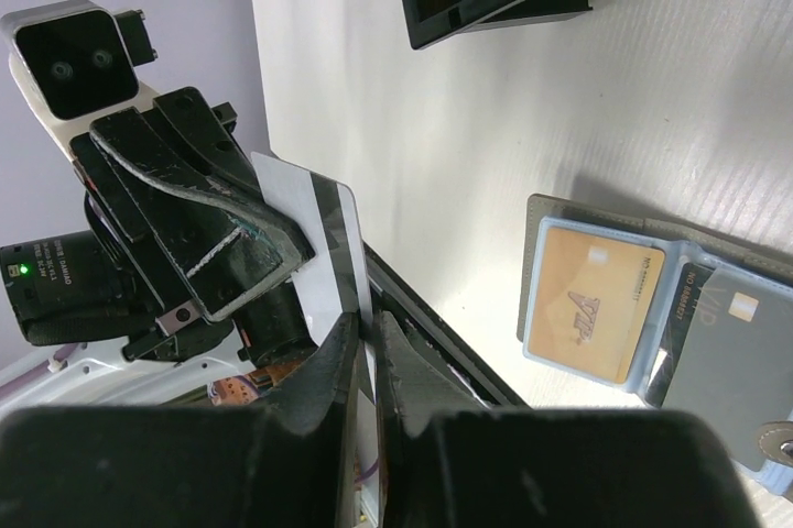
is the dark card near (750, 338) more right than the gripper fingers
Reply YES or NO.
YES

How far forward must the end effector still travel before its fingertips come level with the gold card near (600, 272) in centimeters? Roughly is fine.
6 cm

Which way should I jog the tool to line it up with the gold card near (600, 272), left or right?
right

